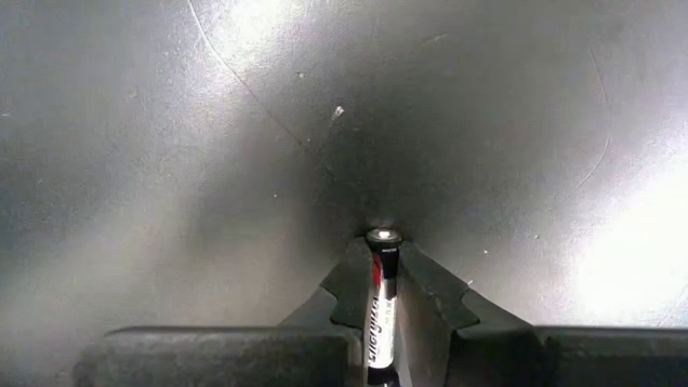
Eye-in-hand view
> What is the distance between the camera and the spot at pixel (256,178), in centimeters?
Estimated at 10 cm.
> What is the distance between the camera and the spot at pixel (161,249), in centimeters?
Estimated at 11 cm.
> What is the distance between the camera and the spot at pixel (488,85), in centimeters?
Estimated at 9 cm.
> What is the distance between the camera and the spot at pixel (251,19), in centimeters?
Estimated at 9 cm.
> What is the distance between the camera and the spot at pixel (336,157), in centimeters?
Estimated at 10 cm.
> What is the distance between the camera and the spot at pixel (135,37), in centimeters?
Estimated at 9 cm.
